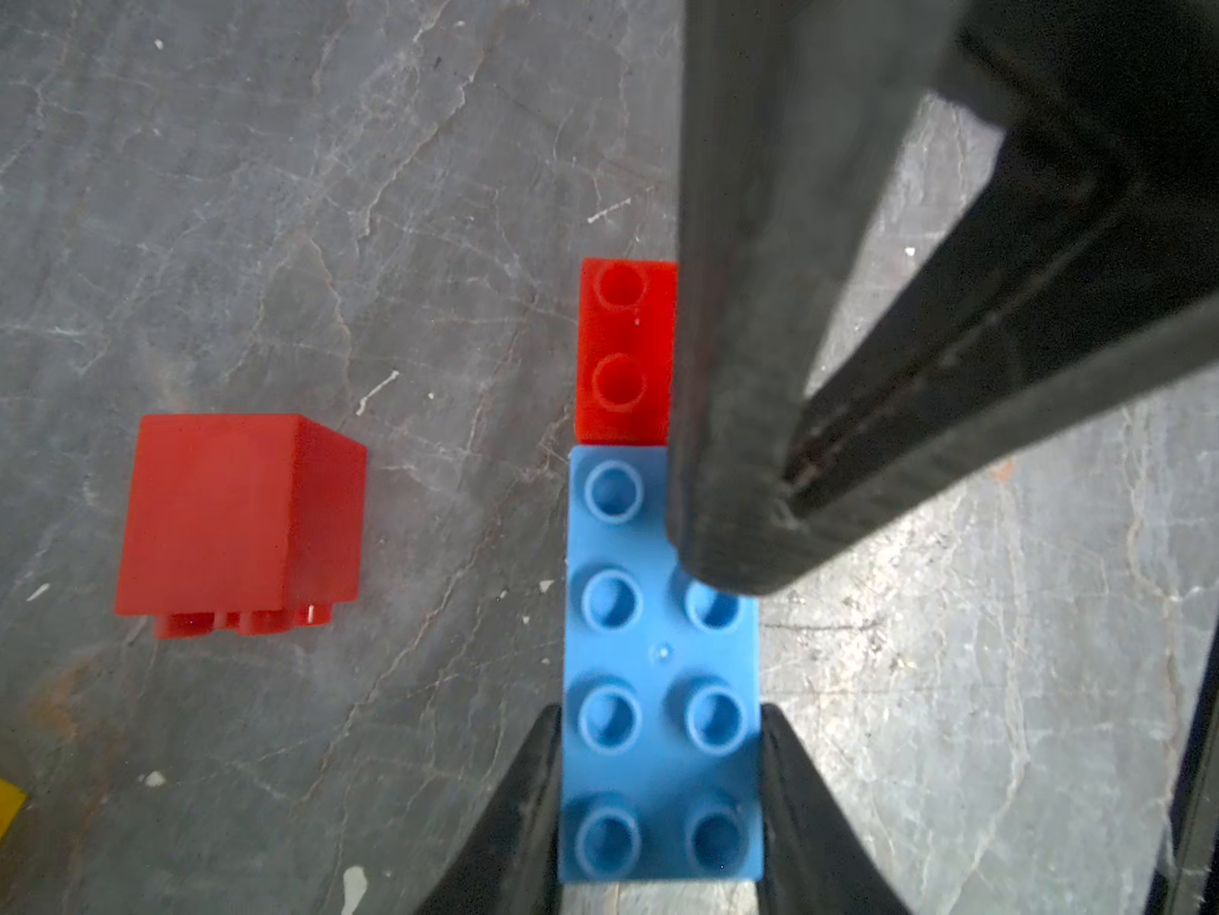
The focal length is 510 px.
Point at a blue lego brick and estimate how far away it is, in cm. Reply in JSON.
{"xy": [662, 688], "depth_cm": 8.0}
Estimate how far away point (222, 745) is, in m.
0.12
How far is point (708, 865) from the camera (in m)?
0.06
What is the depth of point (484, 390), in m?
0.14
